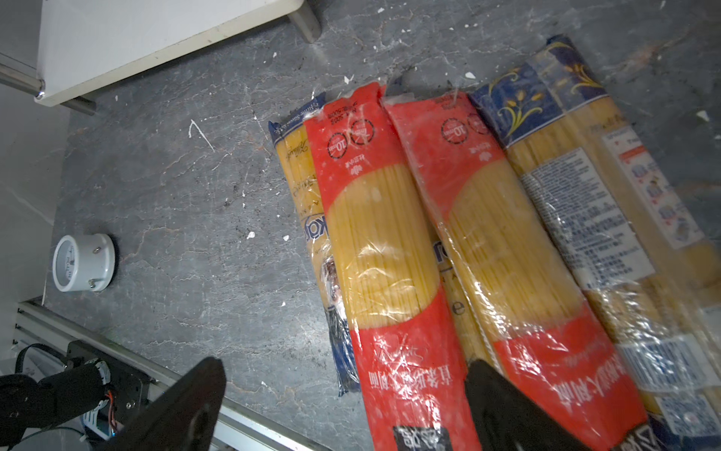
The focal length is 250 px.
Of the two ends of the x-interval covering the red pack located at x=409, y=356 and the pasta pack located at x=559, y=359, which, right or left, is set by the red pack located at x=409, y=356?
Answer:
left
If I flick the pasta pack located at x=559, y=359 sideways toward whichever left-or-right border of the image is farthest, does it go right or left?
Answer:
left
